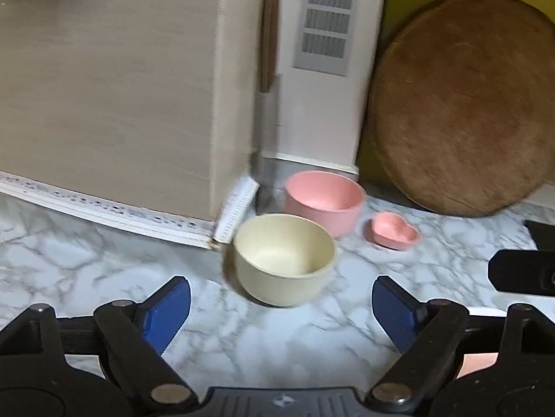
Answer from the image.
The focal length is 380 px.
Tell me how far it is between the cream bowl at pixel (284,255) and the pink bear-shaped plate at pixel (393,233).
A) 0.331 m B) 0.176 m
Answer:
B
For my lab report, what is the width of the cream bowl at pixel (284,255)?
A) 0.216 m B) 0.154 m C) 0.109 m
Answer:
C
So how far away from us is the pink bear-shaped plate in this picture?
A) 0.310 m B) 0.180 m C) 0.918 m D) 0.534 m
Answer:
D
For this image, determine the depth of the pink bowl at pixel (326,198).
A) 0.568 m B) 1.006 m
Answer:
A
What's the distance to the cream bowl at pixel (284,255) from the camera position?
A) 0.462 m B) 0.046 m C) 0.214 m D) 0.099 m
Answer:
A
